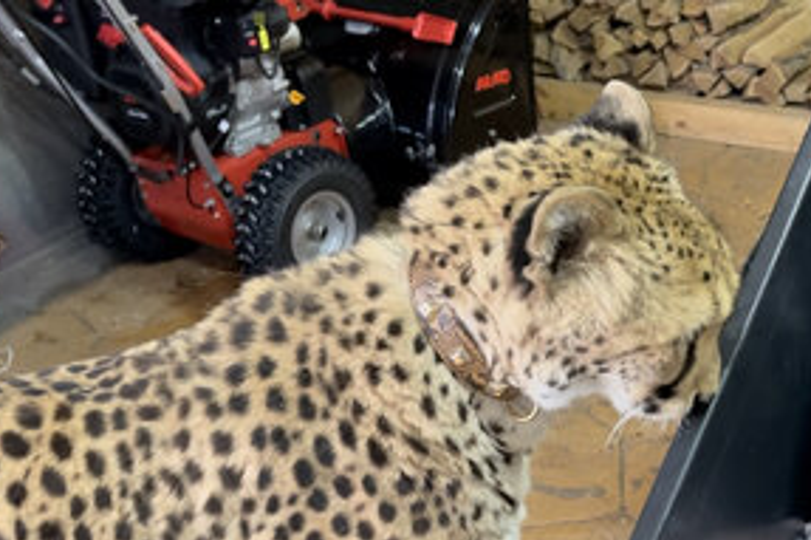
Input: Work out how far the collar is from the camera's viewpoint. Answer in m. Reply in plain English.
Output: It's roughly 1.22 metres from the lens.
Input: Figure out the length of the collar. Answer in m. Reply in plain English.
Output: Probably 0.12 metres.
